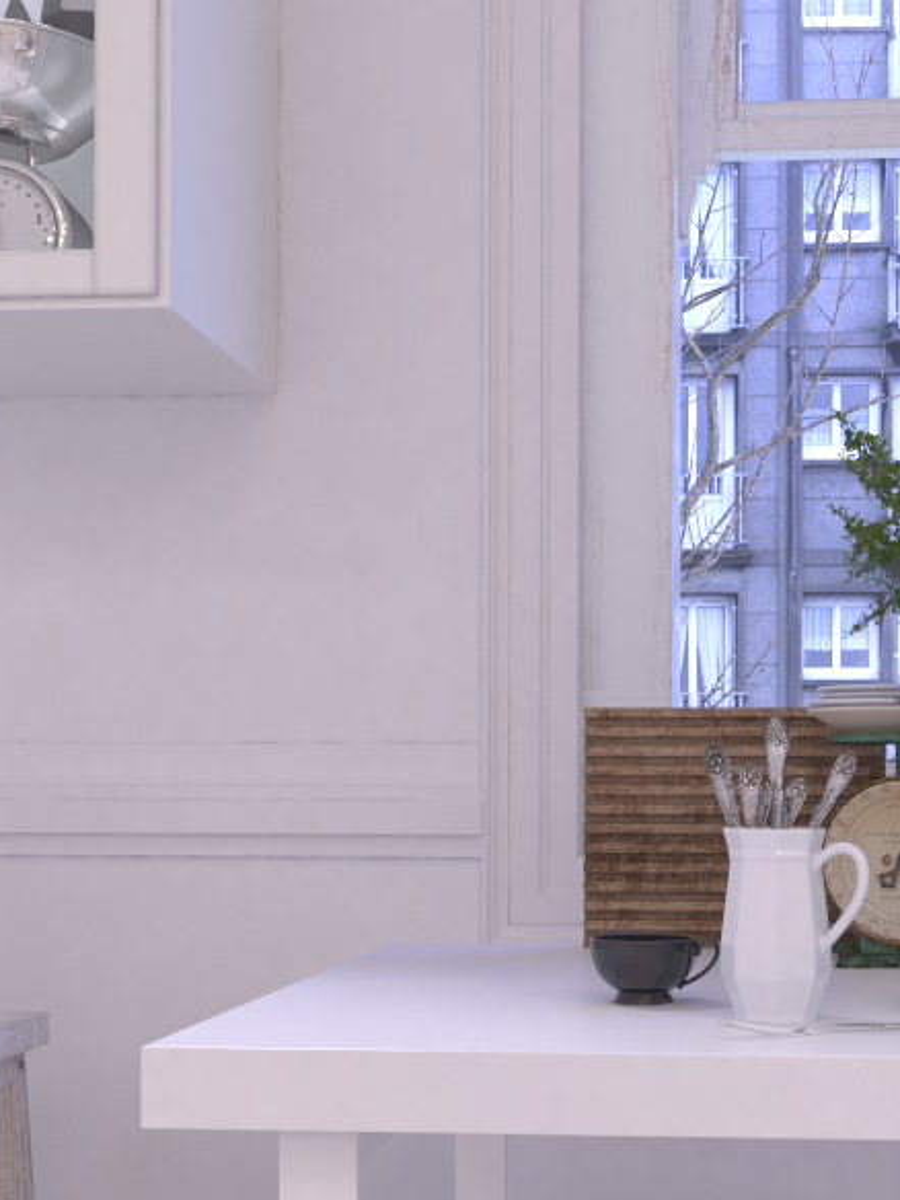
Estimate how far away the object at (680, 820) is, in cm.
179.1
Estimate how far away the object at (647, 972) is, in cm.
133.8
